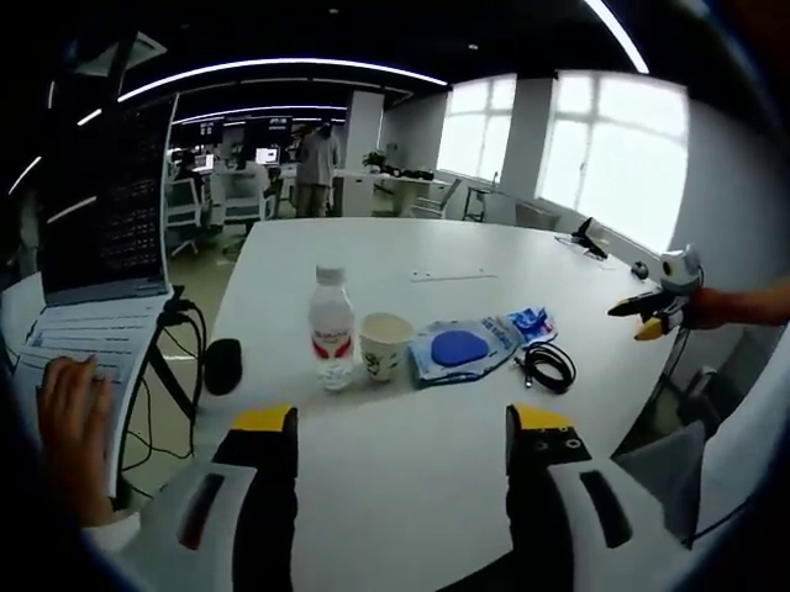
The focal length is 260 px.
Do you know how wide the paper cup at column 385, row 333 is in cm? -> My estimate is 5.9 centimeters.
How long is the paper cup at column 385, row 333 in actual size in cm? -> Looks like 9.2 centimeters.
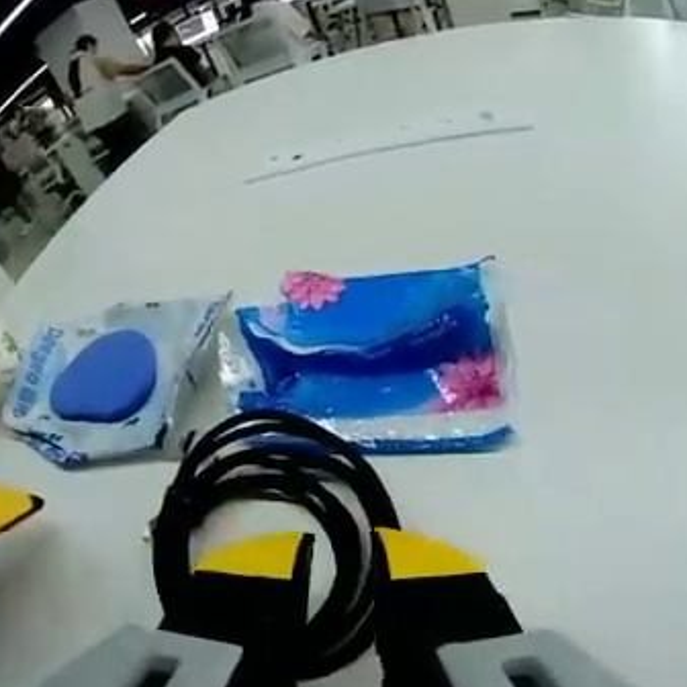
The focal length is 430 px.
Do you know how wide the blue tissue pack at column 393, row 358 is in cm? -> My estimate is 13.4 centimeters.
